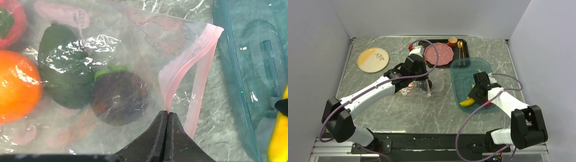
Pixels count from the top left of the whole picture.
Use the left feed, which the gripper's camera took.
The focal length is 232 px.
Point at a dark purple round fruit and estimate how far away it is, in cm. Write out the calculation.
Location: (119, 96)
Endpoints: (90, 98), (147, 98)
Size in pixels = 147 - 90 = 57 px
Actual size ≈ 7.6 cm
Depth = focal length * actual size / size in pixels = 232 * 7.6 / 57 = 30.9 cm
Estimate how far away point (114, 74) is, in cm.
30.7
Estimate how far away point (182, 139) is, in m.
0.097
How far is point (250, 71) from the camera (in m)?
0.408
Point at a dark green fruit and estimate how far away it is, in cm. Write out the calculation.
Location: (64, 62)
Endpoints: (44, 33), (86, 104)
Size in pixels = sqrt((86 - 44)^2 + (104 - 33)^2) = 82 px
Actual size ≈ 9.7 cm
Depth = focal length * actual size / size in pixels = 232 * 9.7 / 82 = 27.4 cm
